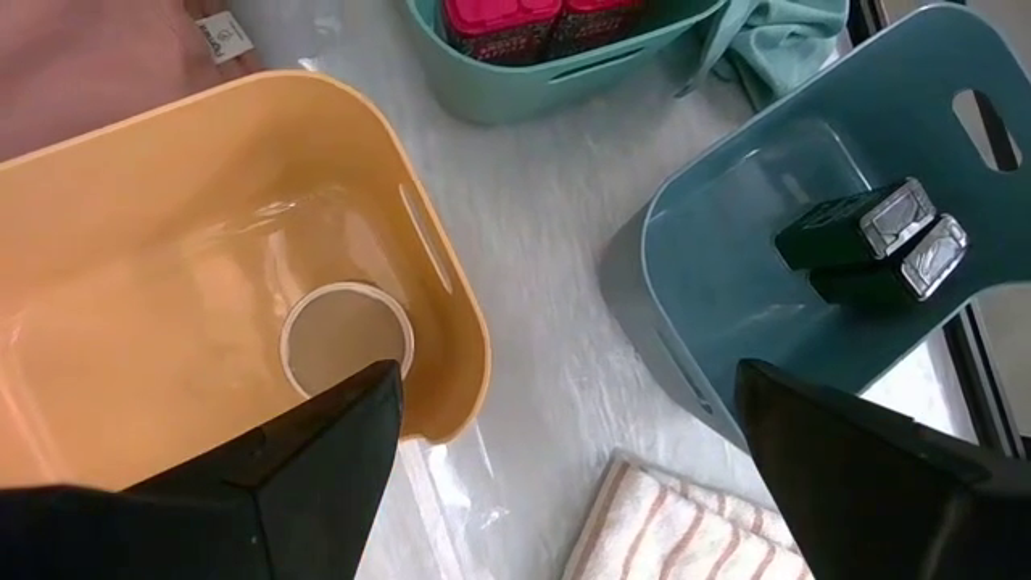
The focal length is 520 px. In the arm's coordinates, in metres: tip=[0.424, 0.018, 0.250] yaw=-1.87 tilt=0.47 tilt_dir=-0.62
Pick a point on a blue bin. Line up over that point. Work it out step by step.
Blue bin: at (714, 306)
Going straight down, the gripper lands at: (478, 350)
Error right in the image ≈ 0.178 m
Error up in the image ≈ 0.032 m
Image right, in the arm's axes = (cos(yaw), sin(yaw)) = (cos(-1.87), sin(-1.87)) = (-0.295, -0.956)
Image up, in the arm's axes = (-sin(yaw), cos(yaw)) = (0.956, -0.295)
Move = error right · image right + error up · image up = 0.178 · (-0.295, -0.956) + 0.032 · (0.956, -0.295) = (-0.022, -0.180) m
Goal = tip + move = (0.424, 0.018) + (-0.022, -0.180) = (0.402, -0.162) m
Distance to move = √((-0.022)² + (-0.180)²) = 0.181 m
Lined up to begin with (within 0.02 m)? 0.181 ≥ 0.02, so no
